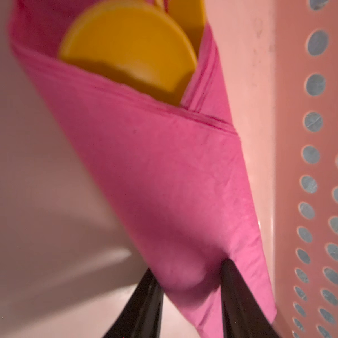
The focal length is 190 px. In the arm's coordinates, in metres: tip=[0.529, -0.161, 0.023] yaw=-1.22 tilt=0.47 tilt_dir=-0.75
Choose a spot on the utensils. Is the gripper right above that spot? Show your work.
Utensils: at (127, 49)
Spot straight below the gripper: (189, 272)
Offset right in the image ≈ -0.024 m
Offset up in the image ≈ 0.089 m
Image right, in the arm's axes = (cos(yaw), sin(yaw)) = (cos(-1.22), sin(-1.22)) = (0.344, -0.939)
Image up, in the arm's axes = (-sin(yaw), cos(yaw)) = (0.939, 0.344)
Move = offset right · image right + offset up · image up = -0.024 · (0.344, -0.939) + 0.089 · (0.939, 0.344) = (0.075, 0.053) m
Goal = tip + move = (0.529, -0.161) + (0.075, 0.053) = (0.604, -0.108) m
Length of the move = √(0.075² + 0.053²) = 0.092 m
Lined up (within 0.02 m)? 0.092 ≥ 0.02, so no
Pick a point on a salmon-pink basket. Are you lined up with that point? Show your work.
Salmon-pink basket: at (286, 87)
Spot straight below the gripper: (189, 272)
Offset right in the image ≈ 0.050 m
Offset up in the image ≈ 0.083 m
Image right, in the arm's axes = (cos(yaw), sin(yaw)) = (cos(-1.22), sin(-1.22)) = (0.344, -0.939)
Image up, in the arm's axes = (-sin(yaw), cos(yaw)) = (0.939, 0.344)
Move = offset right · image right + offset up · image up = 0.050 · (0.344, -0.939) + 0.083 · (0.939, 0.344) = (0.095, -0.018) m
Goal = tip + move = (0.529, -0.161) + (0.095, -0.018) = (0.624, -0.179) m
Length of the move = √(0.095² + (-0.018)²) = 0.097 m
Lined up (within 0.02 m)? 0.097 ≥ 0.02, so no
